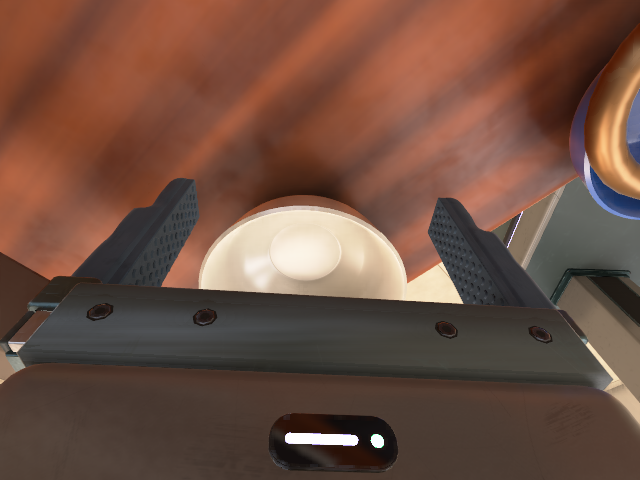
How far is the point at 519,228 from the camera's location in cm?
95.3

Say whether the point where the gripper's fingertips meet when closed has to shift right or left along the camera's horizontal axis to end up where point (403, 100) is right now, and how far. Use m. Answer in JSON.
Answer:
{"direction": "right", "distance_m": 0.051}

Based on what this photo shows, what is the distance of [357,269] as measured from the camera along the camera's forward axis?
0.258 meters

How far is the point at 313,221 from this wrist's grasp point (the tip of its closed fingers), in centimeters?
7.8

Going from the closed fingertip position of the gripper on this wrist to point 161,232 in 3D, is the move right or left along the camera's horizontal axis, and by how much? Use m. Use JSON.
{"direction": "left", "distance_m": 0.054}

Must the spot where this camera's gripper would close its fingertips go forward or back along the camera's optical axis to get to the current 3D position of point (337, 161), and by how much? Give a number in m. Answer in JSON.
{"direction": "forward", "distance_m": 0.063}

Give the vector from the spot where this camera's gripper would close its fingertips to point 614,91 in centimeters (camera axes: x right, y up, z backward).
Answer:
(13.0, 4.9, 1.3)

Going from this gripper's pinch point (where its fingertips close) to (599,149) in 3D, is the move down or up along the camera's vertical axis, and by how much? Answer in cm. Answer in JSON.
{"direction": "up", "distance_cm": 2.8}

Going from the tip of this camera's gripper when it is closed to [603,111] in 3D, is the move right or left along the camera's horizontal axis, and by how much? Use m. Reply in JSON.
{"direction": "right", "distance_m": 0.129}

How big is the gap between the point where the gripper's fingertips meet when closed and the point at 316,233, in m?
0.086

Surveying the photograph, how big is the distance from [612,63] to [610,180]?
0.183 feet

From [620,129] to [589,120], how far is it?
1.3cm

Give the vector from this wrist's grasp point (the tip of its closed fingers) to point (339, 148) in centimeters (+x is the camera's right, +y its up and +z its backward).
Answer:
(1.4, 4.3, -5.9)

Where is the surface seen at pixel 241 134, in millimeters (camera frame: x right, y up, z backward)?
(-49, 66, -216)

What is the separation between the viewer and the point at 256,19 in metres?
0.183

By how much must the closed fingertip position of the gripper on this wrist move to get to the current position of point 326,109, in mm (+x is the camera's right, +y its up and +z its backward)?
(5, 63, -45)

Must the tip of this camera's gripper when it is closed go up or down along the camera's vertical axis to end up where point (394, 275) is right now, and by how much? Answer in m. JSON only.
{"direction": "down", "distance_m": 0.038}

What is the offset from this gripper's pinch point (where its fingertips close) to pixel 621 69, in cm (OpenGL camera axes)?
(13.0, 5.7, 1.6)

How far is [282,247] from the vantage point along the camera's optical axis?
0.836 feet
